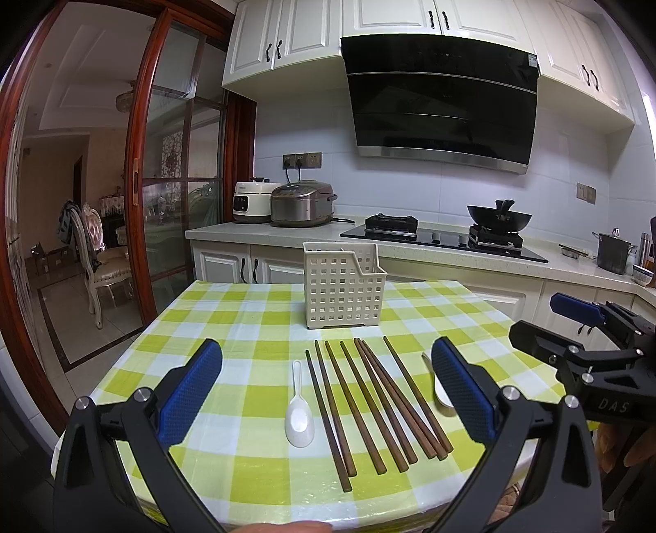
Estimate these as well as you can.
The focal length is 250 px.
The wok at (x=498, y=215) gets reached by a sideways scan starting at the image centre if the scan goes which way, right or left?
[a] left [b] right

b

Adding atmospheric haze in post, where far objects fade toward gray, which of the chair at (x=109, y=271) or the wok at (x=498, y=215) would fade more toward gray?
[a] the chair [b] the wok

a

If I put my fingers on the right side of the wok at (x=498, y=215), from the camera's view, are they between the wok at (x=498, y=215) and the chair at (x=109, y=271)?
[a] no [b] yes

a

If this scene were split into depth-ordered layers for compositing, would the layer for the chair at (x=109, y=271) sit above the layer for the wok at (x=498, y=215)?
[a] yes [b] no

b

